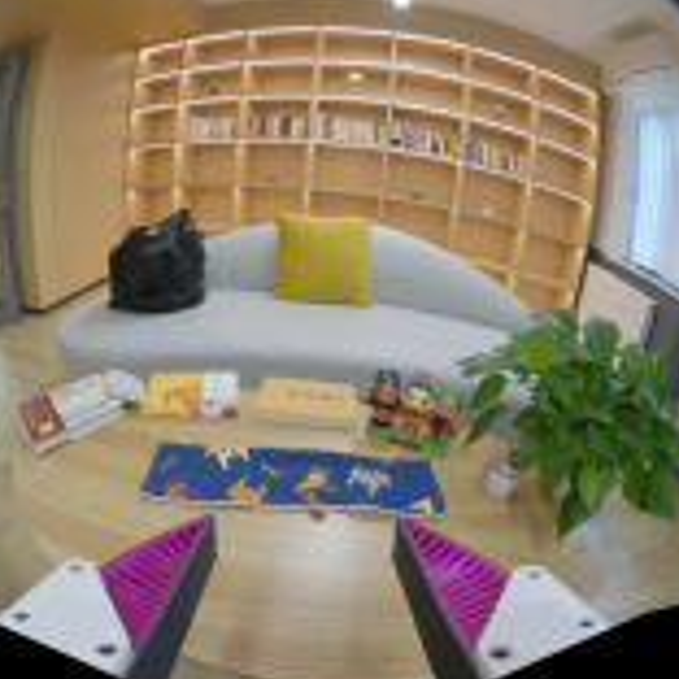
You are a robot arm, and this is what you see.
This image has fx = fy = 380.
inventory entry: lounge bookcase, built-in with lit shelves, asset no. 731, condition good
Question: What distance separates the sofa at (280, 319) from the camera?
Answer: 4.4 feet

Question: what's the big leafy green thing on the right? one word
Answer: plant

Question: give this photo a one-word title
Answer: lounge

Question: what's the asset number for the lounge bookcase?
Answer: the lounge bookcase's asset number is 731.

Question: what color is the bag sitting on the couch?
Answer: it's black

